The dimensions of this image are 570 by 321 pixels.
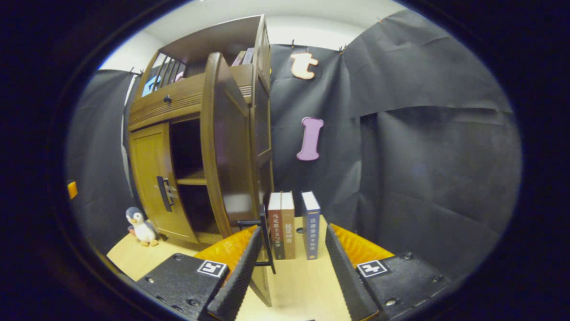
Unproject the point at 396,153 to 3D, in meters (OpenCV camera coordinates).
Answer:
(0.505, -0.044, 0.560)

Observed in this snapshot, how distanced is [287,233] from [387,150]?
61.8cm

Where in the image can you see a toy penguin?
(139, 225)

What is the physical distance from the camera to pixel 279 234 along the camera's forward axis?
45.7 cm

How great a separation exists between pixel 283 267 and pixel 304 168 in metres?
0.689

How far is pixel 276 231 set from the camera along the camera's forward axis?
1.491 ft

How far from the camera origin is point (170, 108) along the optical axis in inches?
13.91

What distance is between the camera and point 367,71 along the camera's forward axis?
648 mm

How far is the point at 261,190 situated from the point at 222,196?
0.328m

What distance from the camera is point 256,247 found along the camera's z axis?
112 mm

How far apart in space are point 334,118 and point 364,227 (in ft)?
2.914

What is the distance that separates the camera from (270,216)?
17.43 inches

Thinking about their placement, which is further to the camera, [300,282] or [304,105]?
[304,105]

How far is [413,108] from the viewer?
41.6 cm

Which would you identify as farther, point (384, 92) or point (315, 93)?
point (315, 93)

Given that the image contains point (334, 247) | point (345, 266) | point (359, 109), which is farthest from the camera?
point (359, 109)

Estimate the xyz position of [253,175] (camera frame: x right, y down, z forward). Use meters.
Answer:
(-0.084, 0.043, 0.396)

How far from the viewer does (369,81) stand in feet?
2.166
